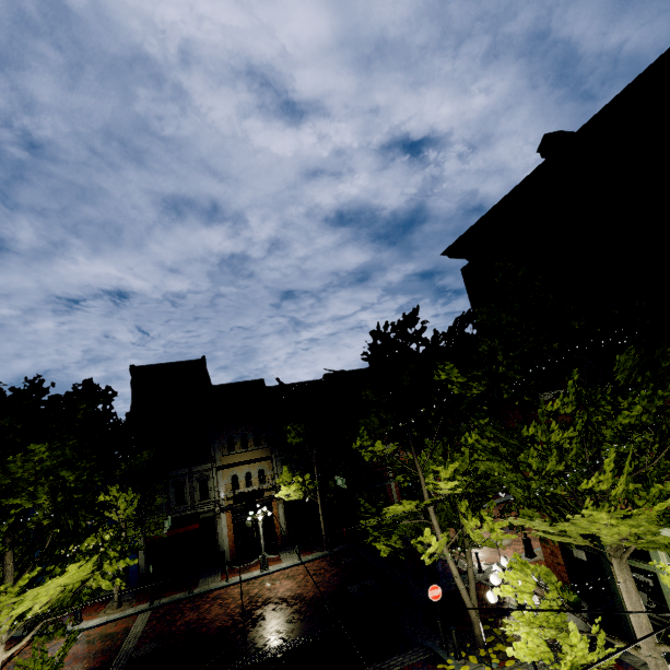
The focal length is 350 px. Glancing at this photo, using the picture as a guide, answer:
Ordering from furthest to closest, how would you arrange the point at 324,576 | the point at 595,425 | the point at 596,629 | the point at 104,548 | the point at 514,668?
the point at 324,576, the point at 514,668, the point at 104,548, the point at 596,629, the point at 595,425

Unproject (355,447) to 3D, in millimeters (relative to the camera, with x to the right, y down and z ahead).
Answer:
(667, 3674, 11320)

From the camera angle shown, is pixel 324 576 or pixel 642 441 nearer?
pixel 642 441

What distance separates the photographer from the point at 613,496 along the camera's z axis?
504 cm

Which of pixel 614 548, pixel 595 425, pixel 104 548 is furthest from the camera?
pixel 104 548

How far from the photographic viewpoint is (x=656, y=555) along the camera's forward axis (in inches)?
358

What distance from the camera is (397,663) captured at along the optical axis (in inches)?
441

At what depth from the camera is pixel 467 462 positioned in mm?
11698

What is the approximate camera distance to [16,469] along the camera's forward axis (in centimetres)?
672

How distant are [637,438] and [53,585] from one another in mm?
11127

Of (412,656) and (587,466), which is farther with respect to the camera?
(412,656)

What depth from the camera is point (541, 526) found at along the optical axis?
6.21 metres

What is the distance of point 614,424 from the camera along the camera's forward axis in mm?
5876

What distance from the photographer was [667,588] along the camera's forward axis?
8922mm

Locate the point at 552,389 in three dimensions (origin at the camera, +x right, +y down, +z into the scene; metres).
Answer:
(7.25, 1.84, 11.72)

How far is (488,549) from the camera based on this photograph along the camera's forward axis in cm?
1852

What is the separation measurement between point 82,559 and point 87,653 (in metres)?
13.1

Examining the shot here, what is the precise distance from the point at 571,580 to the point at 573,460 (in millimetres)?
8594

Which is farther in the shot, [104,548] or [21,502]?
[104,548]

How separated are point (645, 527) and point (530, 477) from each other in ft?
6.21

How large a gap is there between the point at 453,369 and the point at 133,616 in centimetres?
2181

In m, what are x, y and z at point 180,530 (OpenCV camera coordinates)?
(-9.97, 12.67, 22.29)

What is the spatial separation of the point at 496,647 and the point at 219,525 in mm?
19298
